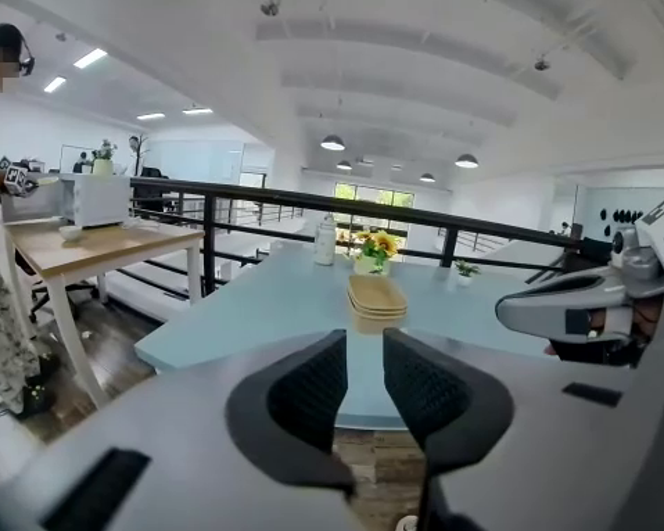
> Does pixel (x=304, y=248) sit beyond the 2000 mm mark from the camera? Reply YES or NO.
NO
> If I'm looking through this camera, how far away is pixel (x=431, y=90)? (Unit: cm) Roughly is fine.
Its depth is about 288 cm.
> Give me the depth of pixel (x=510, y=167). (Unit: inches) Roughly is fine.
Estimated at 141 in.
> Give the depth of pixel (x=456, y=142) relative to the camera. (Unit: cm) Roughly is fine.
I'd say 425 cm.
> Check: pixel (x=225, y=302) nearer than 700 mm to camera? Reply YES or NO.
YES
